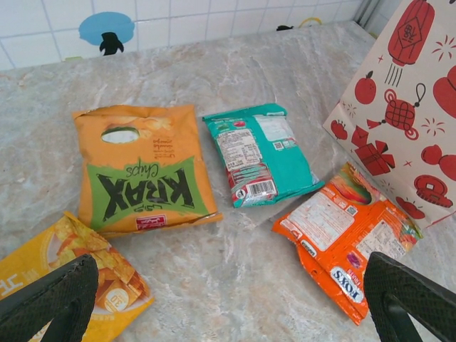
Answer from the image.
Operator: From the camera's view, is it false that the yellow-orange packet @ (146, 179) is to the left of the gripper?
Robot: no
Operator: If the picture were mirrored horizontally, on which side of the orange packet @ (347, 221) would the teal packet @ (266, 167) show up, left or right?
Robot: right
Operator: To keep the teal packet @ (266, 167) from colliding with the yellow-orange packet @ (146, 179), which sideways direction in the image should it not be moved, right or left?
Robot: left
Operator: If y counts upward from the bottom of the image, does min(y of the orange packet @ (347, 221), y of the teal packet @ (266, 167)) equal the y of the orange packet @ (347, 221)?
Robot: yes
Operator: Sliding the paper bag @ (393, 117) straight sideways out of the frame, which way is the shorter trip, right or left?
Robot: right
